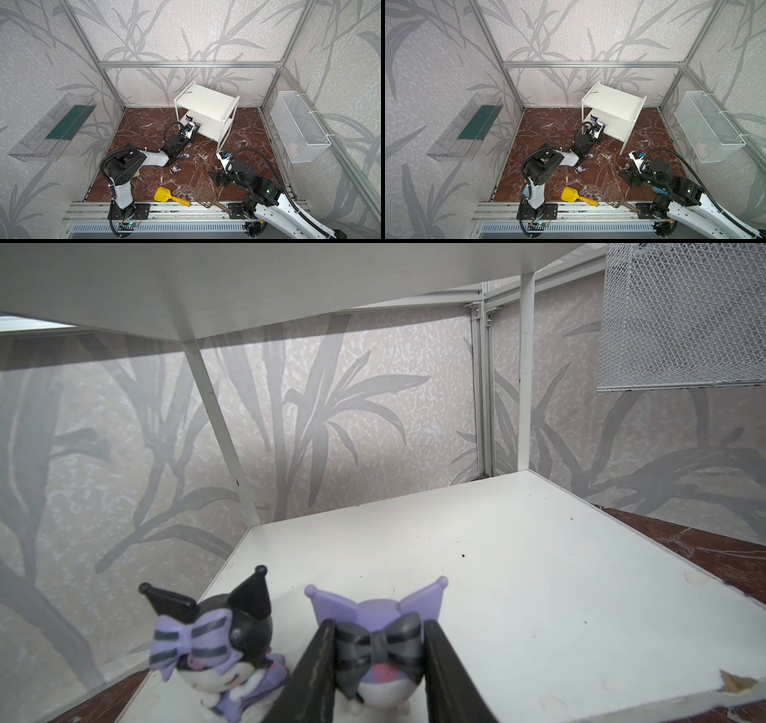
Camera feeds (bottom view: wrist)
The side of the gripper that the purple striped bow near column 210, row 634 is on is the left.
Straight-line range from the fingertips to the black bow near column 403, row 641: 1.3 centimeters.
